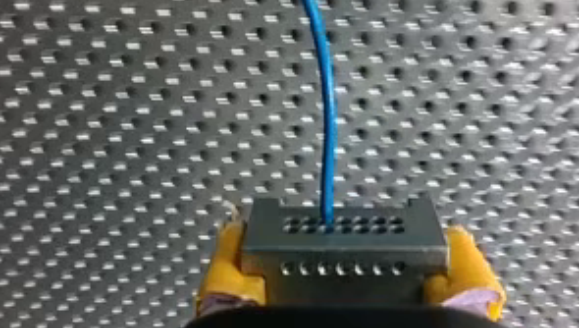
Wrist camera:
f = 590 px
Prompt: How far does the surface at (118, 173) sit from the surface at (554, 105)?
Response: Approx. 10.8 in.

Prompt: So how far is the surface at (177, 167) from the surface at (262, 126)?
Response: Approx. 2.4 in.

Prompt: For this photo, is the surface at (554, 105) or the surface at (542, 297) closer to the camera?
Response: The surface at (554, 105).

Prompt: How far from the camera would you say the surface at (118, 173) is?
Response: Approx. 15.4 in.

